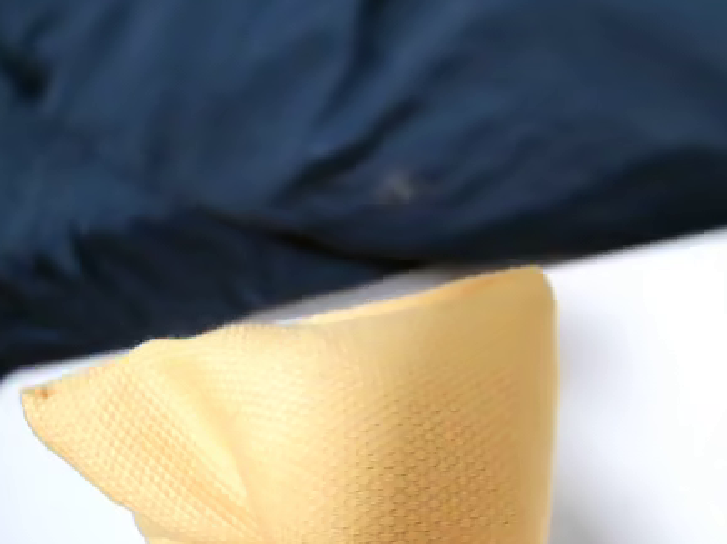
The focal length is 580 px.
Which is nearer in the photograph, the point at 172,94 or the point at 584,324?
the point at 584,324

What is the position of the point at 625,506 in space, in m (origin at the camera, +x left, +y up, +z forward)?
(-0.093, -0.084, 0.198)

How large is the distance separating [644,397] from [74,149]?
458mm

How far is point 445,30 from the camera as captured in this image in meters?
0.33

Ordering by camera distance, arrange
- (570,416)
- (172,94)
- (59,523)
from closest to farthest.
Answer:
(570,416)
(59,523)
(172,94)

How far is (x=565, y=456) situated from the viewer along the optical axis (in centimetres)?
21.5

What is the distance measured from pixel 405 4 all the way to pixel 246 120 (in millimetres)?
122

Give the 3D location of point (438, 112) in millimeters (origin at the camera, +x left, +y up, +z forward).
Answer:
(-42, 89, 326)

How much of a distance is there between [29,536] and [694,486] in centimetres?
30.5

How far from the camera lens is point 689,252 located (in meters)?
0.23

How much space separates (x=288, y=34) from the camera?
0.37 meters

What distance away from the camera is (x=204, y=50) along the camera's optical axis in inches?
15.47

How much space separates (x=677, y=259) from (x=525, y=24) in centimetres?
15.2

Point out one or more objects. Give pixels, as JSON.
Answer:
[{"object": "bag", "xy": [378, 456]}]

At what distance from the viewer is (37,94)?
50.1 cm

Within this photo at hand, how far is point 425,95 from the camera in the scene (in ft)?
1.08

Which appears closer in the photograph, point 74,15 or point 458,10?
point 458,10

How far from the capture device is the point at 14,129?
21.28 inches
